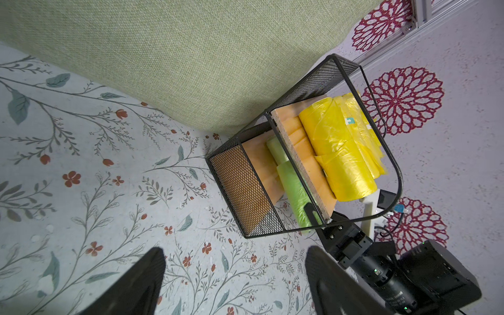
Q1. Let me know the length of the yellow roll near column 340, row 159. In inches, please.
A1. 5.1 inches or so.

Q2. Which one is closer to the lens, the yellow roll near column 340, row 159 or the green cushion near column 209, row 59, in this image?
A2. I'd say the green cushion.

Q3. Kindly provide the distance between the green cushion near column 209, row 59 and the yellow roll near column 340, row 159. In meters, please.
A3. Roughly 0.199 meters in a straight line.

